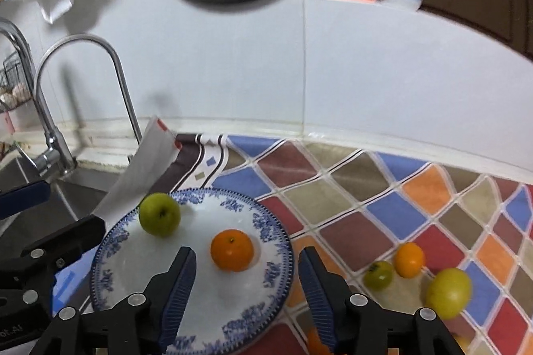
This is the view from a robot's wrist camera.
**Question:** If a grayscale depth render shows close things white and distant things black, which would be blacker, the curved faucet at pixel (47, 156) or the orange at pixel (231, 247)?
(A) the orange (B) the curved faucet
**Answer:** B

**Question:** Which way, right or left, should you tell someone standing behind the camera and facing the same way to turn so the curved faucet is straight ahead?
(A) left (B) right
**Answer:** A

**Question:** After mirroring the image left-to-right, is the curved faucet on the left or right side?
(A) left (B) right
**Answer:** B

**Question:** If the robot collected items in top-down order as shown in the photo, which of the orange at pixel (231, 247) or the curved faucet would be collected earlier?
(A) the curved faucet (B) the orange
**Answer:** A

